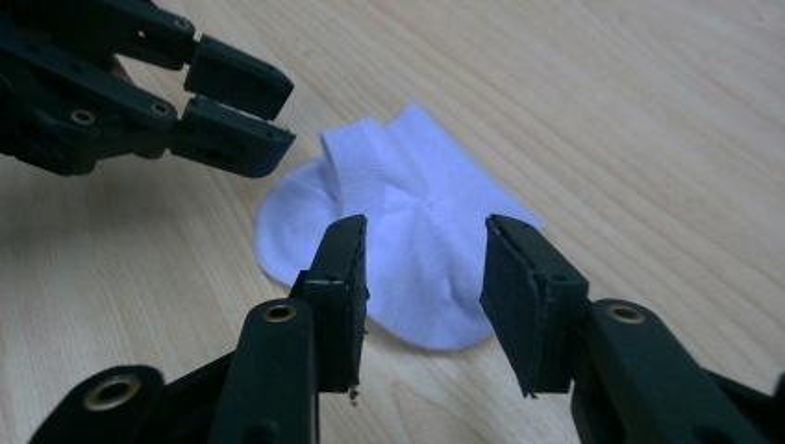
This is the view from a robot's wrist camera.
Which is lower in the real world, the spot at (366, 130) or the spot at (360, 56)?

The spot at (360, 56)

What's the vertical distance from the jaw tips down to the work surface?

4.9 cm

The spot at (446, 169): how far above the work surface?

1.6 cm

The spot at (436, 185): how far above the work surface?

1.6 cm

